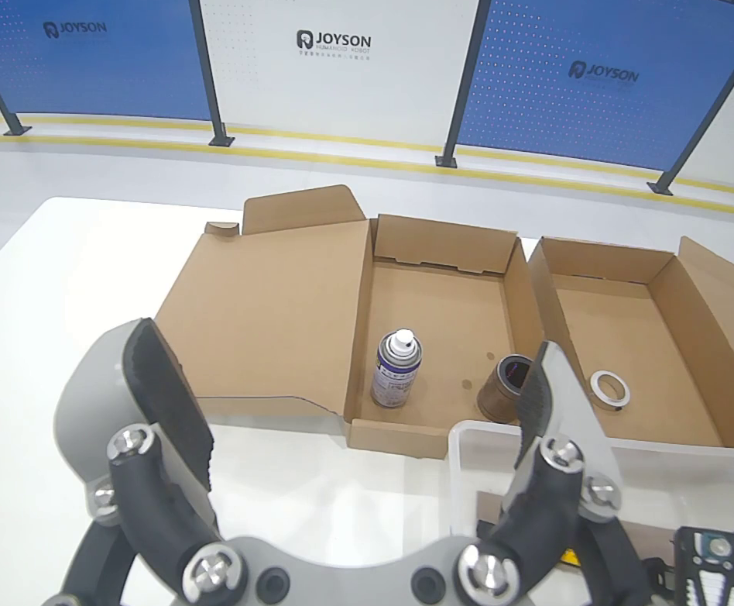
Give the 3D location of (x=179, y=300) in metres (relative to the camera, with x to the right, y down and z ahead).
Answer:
(-0.254, -0.004, 0.488)

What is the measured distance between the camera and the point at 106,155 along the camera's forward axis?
225.1cm

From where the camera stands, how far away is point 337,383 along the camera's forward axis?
0.367 meters

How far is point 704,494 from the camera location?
38.8 cm

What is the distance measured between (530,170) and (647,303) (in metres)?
2.158

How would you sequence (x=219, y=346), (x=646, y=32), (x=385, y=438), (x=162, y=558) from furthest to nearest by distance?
(x=646, y=32) → (x=219, y=346) → (x=385, y=438) → (x=162, y=558)

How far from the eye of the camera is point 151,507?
0.220 ft

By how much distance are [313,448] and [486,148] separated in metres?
2.517

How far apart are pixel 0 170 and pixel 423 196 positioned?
2567mm

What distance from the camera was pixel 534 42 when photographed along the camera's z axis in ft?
6.542

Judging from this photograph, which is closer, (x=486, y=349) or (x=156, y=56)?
(x=486, y=349)

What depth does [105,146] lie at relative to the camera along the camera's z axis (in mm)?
2316

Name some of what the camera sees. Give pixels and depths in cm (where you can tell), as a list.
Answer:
- spray can [396,370]: 35.7 cm
- brown cylinder [505,387]: 37.6 cm
- white ring [609,390]

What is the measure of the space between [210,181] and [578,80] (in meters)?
2.169

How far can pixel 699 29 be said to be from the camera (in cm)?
186.1

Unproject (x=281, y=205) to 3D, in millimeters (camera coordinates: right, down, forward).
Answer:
(-126, -143, 550)

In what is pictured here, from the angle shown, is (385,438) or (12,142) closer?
(385,438)

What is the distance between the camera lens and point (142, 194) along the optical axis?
2.008 metres
